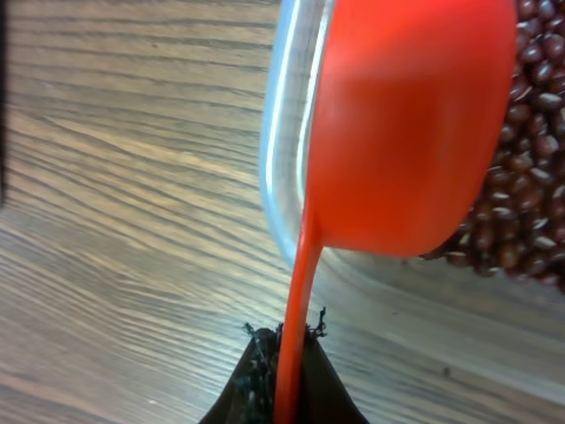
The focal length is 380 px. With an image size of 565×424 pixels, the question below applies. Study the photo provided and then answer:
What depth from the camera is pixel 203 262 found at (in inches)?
7.43

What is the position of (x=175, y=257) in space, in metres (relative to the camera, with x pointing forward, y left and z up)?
(0.194, 0.053, -0.023)

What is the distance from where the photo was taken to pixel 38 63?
0.201 metres

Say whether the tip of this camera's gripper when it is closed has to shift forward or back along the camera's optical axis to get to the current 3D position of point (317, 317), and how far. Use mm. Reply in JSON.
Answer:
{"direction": "forward", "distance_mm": 79}

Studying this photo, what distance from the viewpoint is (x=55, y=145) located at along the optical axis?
0.206 m

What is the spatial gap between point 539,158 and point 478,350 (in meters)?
0.083

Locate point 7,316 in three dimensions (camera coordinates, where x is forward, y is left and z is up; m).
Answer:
(0.242, 0.171, -0.065)

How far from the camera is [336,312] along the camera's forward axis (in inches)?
6.71

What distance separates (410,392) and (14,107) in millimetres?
248

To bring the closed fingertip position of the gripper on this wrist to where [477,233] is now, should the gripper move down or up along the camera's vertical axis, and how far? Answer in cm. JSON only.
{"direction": "up", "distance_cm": 2.8}

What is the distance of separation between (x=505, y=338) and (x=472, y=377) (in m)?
0.022

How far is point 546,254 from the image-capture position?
4.34 inches

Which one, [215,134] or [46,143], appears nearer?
[215,134]

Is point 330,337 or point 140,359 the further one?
point 140,359

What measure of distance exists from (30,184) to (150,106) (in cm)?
9.2

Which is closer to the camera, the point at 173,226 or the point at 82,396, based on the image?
the point at 173,226

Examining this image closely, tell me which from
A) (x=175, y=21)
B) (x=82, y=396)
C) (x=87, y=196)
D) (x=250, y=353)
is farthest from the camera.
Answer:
(x=82, y=396)

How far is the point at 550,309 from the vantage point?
14.2 cm

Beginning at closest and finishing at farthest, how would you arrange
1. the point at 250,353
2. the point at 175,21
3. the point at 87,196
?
1. the point at 250,353
2. the point at 175,21
3. the point at 87,196

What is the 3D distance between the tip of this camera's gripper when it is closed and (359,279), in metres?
0.076

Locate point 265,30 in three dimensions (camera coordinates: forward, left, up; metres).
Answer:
(0.160, 0.007, 0.076)

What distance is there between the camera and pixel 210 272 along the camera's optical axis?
0.618 feet

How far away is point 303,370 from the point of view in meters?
0.071

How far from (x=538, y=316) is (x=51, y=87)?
0.250 meters

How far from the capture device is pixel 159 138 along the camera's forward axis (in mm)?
185

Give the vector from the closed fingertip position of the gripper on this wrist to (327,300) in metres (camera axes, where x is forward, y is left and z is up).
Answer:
(0.076, -0.018, -0.005)

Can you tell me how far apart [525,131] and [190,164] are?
136 mm
